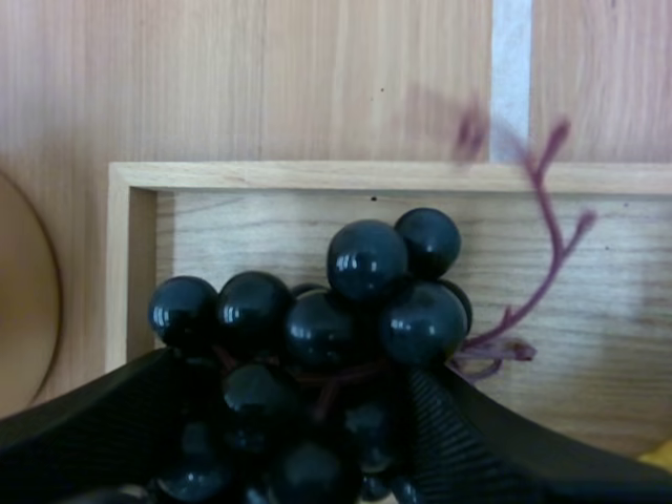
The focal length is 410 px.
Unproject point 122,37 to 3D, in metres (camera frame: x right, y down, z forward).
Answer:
(-0.085, -0.086, 0.158)

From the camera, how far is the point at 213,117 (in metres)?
0.152

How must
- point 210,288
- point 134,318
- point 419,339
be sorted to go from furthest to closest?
point 134,318, point 210,288, point 419,339

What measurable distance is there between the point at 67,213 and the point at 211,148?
0.070m

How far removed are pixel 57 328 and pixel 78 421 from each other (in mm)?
116

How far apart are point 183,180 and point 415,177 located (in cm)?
7.3

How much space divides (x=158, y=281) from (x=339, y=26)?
0.368ft

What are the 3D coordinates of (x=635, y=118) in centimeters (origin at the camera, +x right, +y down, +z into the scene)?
(9.1, -4.2, 12.4)

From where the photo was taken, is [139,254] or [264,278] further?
[139,254]

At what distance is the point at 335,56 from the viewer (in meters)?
0.142

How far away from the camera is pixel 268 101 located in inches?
5.80

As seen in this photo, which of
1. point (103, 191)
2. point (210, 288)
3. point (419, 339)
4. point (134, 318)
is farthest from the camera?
point (103, 191)

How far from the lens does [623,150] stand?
125 mm

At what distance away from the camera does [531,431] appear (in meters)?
0.069

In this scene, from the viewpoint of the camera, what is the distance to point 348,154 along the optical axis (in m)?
0.142

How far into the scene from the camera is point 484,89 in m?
0.132

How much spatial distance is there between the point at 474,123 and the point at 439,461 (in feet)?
0.336

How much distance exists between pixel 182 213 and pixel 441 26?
11.0 centimetres

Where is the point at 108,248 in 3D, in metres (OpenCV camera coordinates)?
(-0.077, -0.003, 0.136)

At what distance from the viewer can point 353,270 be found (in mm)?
94

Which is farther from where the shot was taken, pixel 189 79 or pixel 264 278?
pixel 189 79

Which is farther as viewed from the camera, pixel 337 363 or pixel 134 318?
pixel 134 318

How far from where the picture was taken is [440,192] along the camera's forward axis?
0.119m
